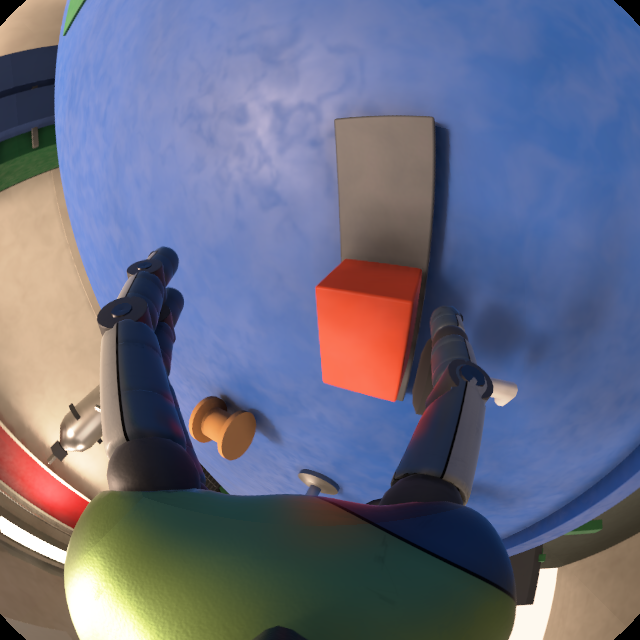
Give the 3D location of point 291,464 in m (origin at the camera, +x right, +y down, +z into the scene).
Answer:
(-0.067, 0.341, 0.551)

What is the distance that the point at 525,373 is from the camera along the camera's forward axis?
7.73 inches

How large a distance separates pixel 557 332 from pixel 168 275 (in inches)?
11.15

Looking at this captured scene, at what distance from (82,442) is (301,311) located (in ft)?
11.612

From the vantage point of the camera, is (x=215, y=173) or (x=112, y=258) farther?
(x=112, y=258)

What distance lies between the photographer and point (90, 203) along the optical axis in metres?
0.390

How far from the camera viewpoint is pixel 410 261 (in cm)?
18.2

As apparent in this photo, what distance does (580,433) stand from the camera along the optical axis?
187mm

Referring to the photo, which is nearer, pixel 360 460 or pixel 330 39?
pixel 330 39

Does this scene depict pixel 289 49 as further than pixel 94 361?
No

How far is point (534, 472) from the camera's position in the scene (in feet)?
0.818

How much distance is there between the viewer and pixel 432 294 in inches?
8.10

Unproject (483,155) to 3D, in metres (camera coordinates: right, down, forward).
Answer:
(0.113, -0.114, 0.131)

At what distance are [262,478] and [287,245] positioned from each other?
0.816 meters

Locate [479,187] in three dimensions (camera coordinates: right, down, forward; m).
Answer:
(0.113, -0.094, 0.145)

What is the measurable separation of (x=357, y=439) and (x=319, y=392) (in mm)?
106

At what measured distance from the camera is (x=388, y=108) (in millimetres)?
141

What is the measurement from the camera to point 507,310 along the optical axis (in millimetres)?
180

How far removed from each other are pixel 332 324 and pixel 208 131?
23.6cm

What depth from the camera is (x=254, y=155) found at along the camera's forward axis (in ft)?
0.669

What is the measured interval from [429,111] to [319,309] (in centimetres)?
16.3

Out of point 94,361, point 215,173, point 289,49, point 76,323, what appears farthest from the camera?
point 94,361

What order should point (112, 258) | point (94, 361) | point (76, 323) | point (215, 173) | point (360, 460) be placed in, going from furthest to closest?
point (94, 361) → point (76, 323) → point (112, 258) → point (360, 460) → point (215, 173)
